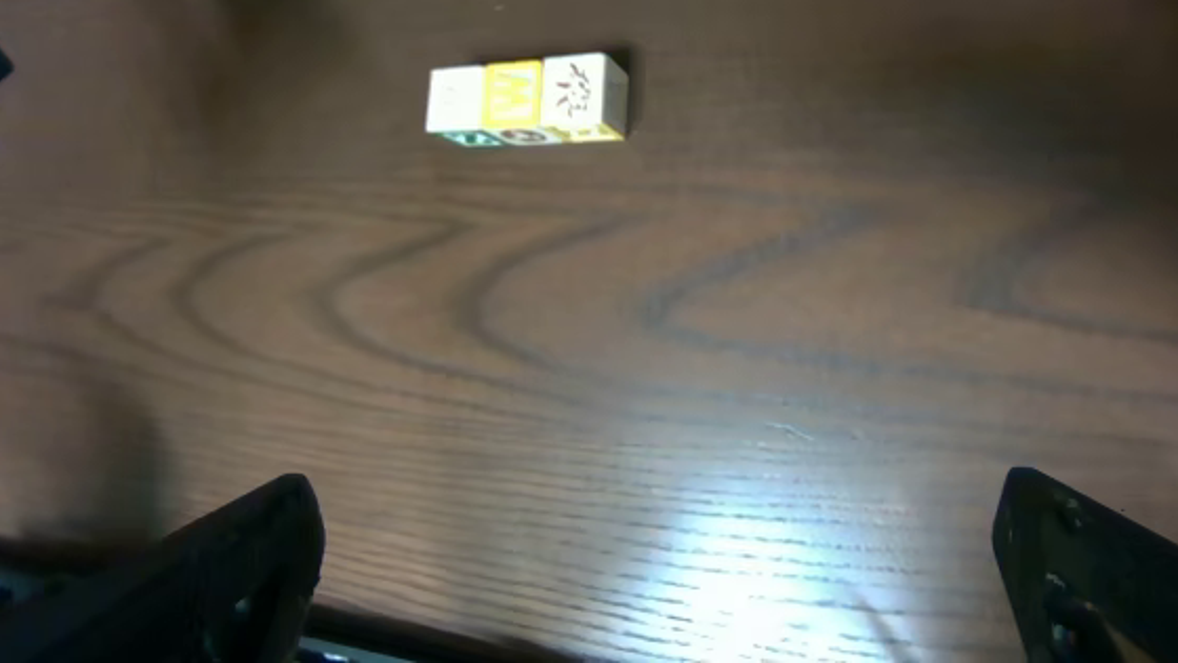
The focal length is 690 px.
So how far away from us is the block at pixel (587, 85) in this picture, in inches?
11.4 in or so.

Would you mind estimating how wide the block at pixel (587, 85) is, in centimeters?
Approximately 3.8 cm.

